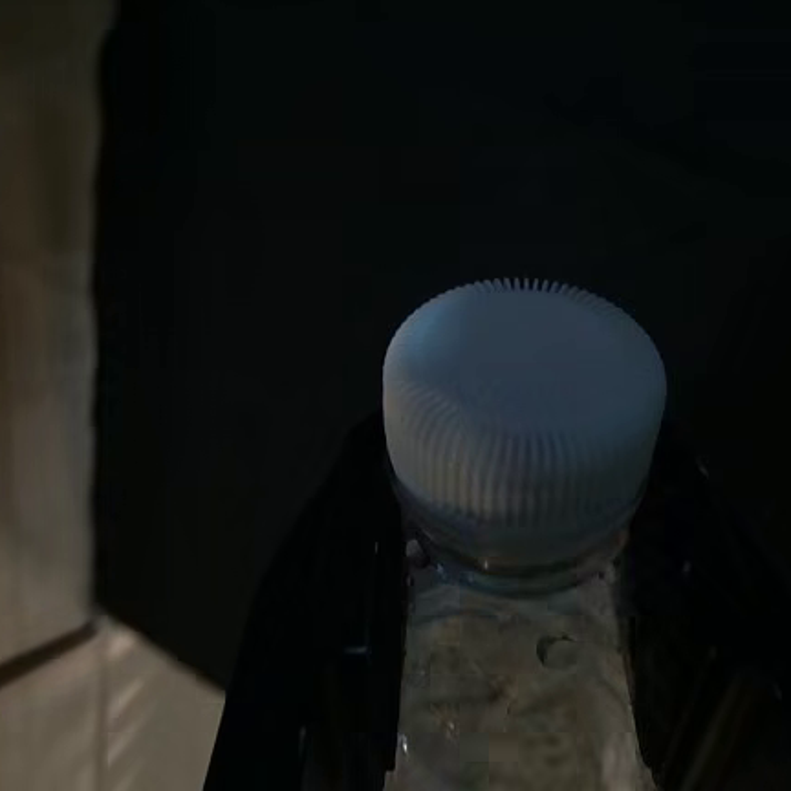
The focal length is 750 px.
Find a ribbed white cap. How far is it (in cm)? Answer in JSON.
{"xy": [522, 387], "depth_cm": 7.1}
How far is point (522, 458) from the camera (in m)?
0.067
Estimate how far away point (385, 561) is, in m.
0.073
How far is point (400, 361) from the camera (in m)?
0.074
